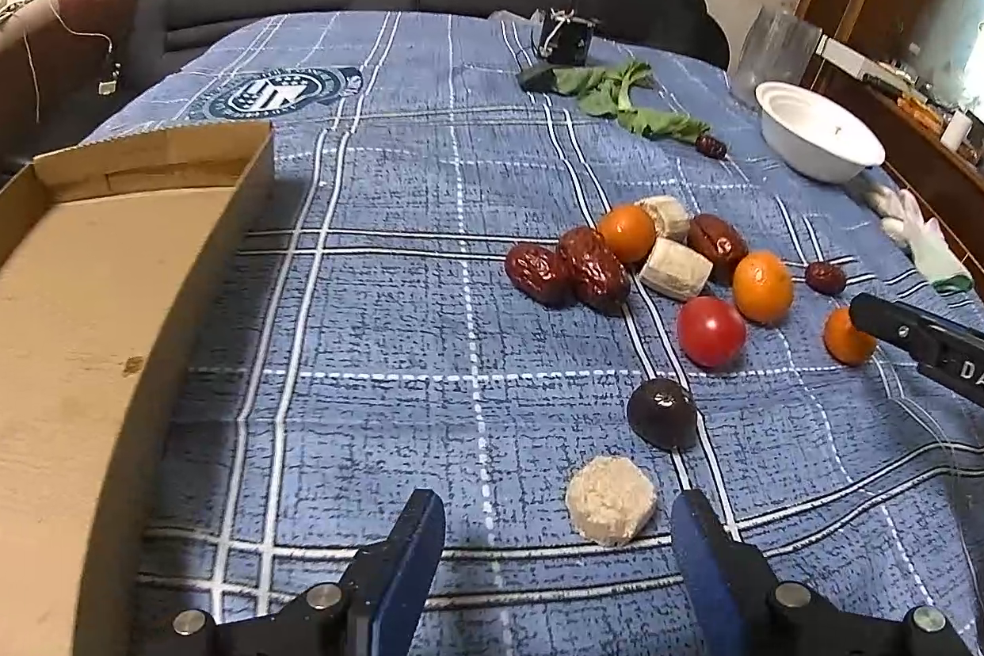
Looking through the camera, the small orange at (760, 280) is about 8.7 in away.
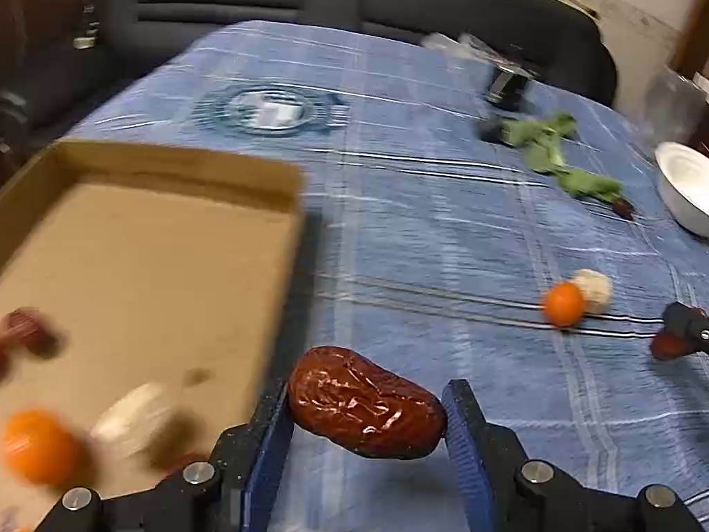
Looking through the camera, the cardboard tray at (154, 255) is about 9.3 in away.
